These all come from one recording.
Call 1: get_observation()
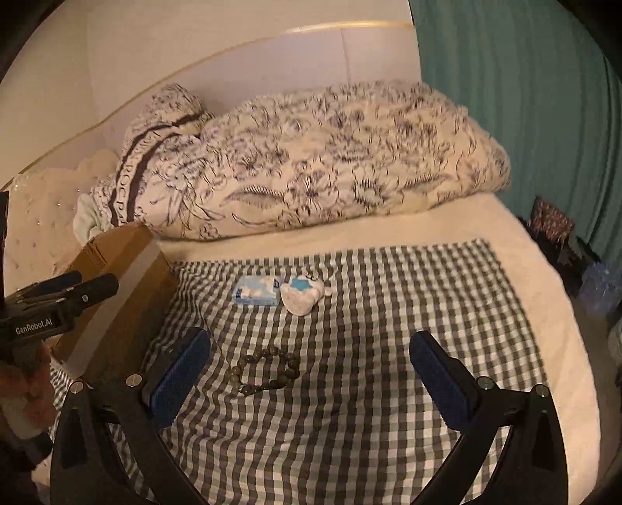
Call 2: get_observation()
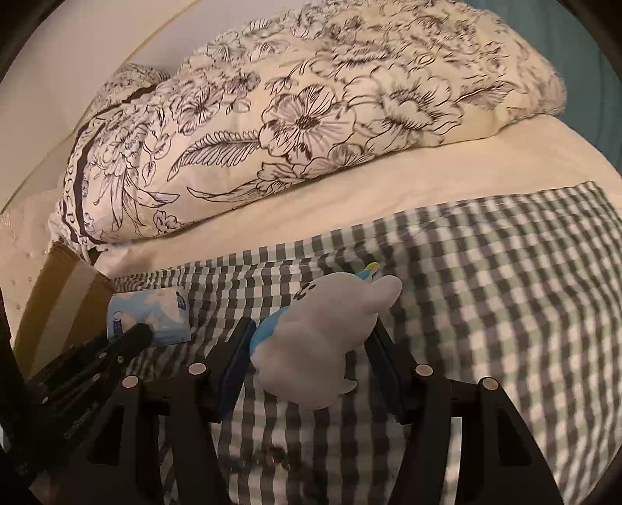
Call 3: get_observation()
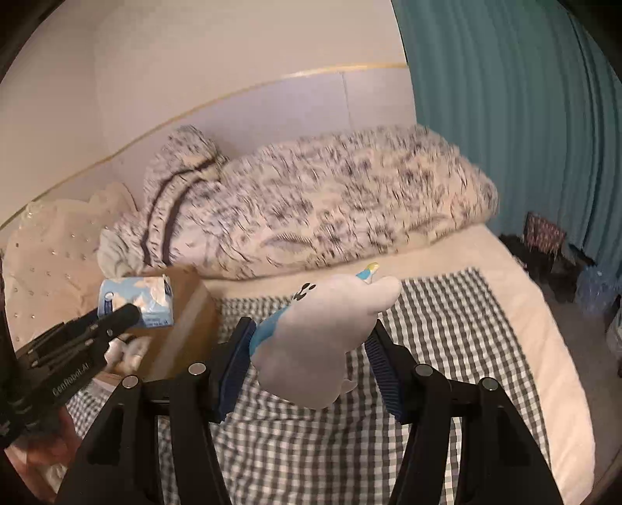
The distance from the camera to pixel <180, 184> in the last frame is 0.65 meters.
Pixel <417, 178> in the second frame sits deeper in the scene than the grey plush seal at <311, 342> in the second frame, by 0.13 meters.
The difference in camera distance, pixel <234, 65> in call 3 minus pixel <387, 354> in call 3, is 0.81 meters.
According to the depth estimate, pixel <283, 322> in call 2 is 0.10 meters from the camera.
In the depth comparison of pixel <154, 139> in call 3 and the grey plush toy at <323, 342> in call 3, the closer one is the grey plush toy at <323, 342> in call 3.
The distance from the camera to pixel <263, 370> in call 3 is 0.10 meters.
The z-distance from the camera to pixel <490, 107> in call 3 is 0.83 meters.
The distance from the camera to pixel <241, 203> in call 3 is 0.60 meters.
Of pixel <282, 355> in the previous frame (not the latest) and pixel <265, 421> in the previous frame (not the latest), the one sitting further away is pixel <265, 421> in the previous frame (not the latest).
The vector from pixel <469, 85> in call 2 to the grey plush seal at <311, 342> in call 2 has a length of 0.32 meters.
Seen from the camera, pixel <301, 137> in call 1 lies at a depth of 0.50 meters.
